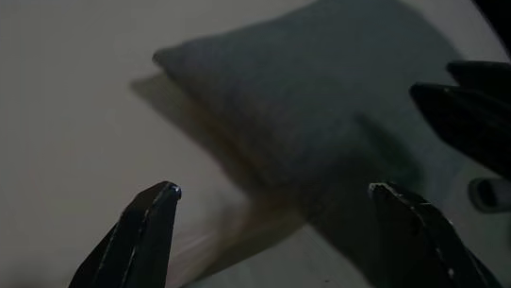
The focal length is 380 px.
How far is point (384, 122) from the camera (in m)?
0.33
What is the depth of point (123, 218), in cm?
8.5
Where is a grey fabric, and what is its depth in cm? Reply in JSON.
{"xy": [305, 87], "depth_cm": 33.1}
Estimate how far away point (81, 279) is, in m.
0.07
